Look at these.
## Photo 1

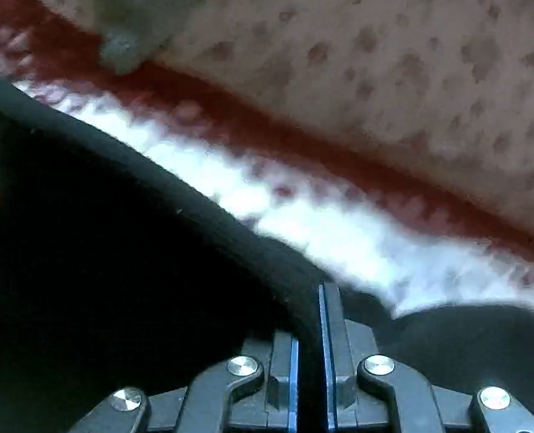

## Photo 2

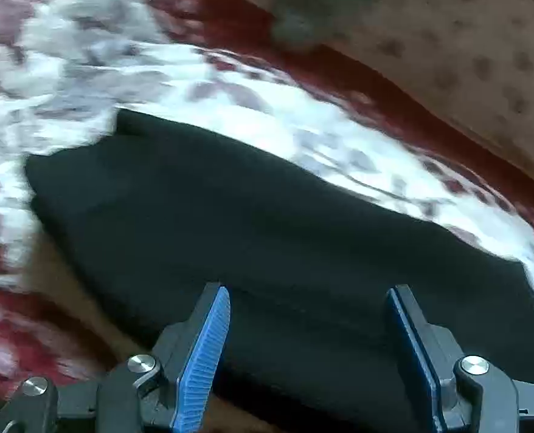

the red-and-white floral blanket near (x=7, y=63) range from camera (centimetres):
27.3
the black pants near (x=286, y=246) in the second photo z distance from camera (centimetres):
19.6
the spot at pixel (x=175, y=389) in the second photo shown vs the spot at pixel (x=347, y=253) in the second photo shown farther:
spot at pixel (x=347, y=253) in the second photo shown
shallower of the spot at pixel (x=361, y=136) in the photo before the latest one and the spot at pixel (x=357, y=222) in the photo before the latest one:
spot at pixel (x=357, y=222) in the photo before the latest one
